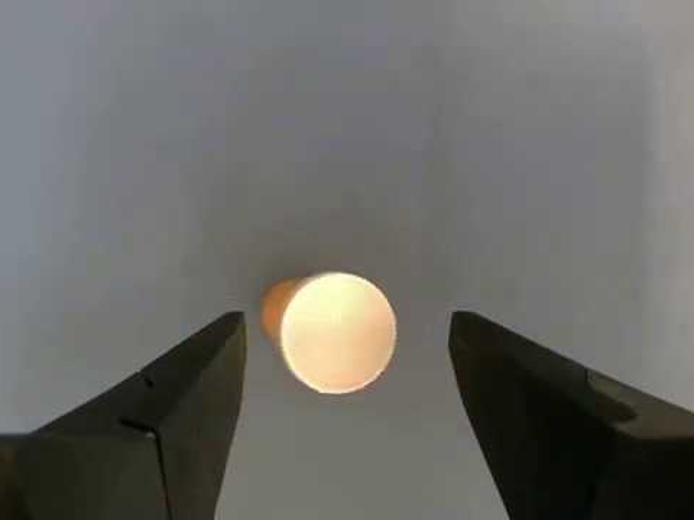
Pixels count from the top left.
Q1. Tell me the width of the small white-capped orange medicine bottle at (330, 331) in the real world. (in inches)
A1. 1.0 in

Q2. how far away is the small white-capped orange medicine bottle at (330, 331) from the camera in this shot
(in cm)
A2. 10.2 cm

